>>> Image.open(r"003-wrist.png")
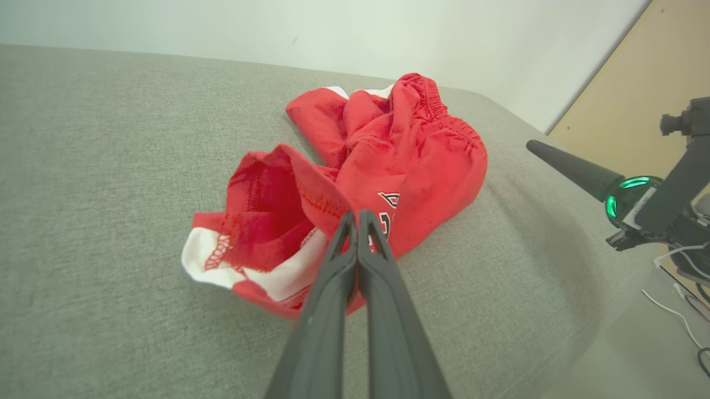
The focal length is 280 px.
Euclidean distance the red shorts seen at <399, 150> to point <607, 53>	1418 mm
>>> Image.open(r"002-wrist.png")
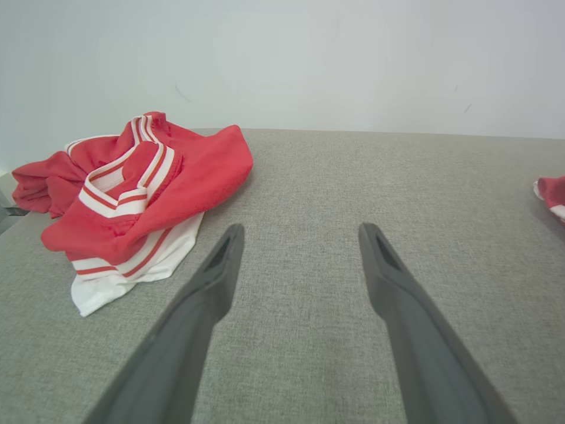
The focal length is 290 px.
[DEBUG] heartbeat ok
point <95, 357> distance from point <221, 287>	151 mm
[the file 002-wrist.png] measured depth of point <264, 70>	584 mm
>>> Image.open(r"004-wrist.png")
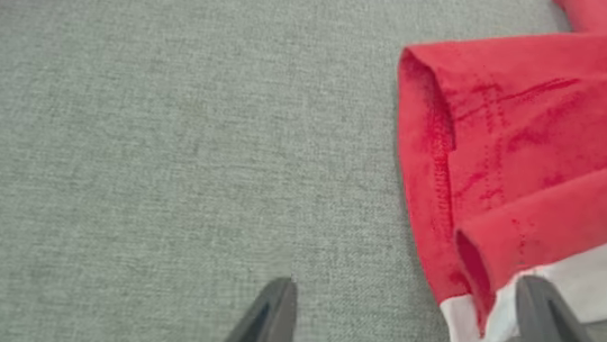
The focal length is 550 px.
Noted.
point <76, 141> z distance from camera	192 mm
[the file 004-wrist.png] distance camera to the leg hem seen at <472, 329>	149 mm
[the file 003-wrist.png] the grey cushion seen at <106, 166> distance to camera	176 mm
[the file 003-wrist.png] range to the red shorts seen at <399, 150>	243 mm
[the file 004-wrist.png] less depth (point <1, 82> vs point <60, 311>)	Point <60, 311>
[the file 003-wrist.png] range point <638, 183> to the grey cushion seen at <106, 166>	390 mm
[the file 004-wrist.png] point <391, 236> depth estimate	174 mm
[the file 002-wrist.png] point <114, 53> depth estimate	612 mm
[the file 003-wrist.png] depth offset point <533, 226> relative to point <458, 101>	-270 mm
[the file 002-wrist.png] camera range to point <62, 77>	656 mm
